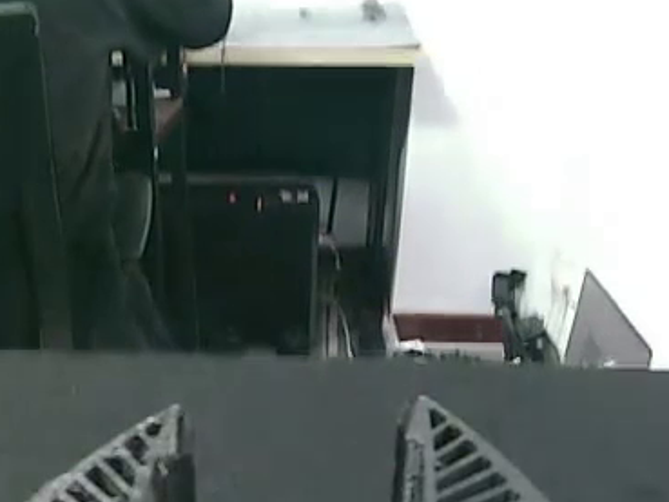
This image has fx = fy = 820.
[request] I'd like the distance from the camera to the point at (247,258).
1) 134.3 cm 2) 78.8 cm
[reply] 1) 134.3 cm
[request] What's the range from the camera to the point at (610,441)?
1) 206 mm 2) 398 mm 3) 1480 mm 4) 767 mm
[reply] 2) 398 mm
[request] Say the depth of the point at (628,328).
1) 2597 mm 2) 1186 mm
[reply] 2) 1186 mm
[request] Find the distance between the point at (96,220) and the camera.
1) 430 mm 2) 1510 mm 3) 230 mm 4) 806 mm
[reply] 4) 806 mm
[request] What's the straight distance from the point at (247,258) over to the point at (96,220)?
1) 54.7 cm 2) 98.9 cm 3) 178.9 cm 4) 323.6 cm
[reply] 1) 54.7 cm
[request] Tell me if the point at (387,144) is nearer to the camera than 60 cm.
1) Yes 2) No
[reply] 2) No
